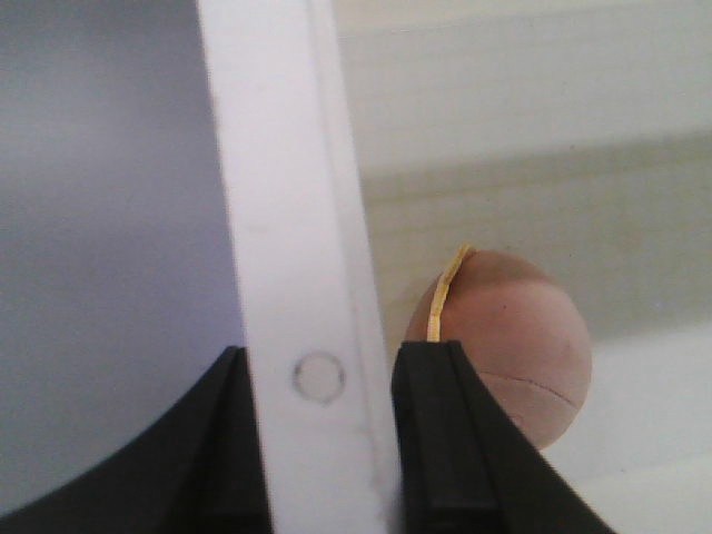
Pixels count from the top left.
(1) Measured from the camera, is the surface at (705, 86) farther than the surface at (362, 283)?
Solution: Yes.
(2) Is the surface at (491, 77) less than 0.6 m out from the lens?
Solution: Yes.
(3) Give the depth of the surface at (476, 117) relative to the camera.
Solution: Around 0.306 m.
(4) How far from the camera would you say the surface at (352, 62) is?
Solution: Around 0.301 m.
(5) Please give distance of the surface at (476, 117) from the surface at (362, 283).
Solution: Around 0.256 m.
